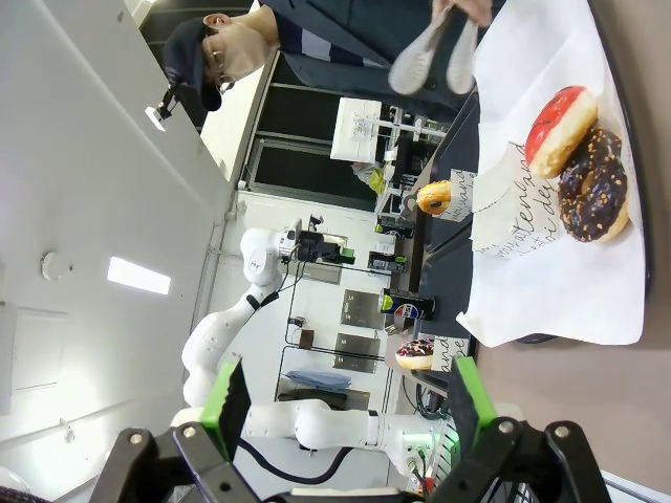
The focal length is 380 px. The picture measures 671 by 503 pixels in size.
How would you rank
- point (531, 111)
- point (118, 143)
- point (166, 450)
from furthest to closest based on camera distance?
point (118, 143), point (531, 111), point (166, 450)

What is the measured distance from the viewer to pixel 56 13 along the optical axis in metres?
1.402

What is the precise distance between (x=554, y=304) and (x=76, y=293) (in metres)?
2.772

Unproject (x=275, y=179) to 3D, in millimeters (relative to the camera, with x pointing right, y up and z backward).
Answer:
(-775, 1006, -4707)

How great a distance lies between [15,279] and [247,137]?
130.50 inches

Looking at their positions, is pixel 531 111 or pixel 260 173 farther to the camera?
pixel 260 173

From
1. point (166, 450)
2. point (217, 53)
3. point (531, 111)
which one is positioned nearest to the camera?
point (166, 450)

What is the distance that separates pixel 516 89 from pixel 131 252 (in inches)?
121.29

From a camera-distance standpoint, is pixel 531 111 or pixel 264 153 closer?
pixel 531 111

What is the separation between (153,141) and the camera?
2813 mm

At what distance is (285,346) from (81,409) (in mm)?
2740

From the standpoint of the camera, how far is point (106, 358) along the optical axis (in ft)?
8.468

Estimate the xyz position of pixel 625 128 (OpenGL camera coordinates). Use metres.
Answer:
(0.219, 0.099, -0.215)

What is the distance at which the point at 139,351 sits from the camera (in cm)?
306.2

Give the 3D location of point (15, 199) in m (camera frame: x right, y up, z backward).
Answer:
(-1.813, 0.335, -1.571)

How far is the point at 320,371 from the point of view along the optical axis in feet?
15.726

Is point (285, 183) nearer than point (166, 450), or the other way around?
point (166, 450)

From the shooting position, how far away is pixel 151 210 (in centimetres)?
301.2

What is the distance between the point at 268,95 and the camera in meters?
4.594

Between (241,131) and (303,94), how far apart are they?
3.355ft

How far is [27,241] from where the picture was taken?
1.717 meters

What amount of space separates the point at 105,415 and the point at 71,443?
45.7 centimetres

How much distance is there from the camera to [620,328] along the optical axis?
20.6cm
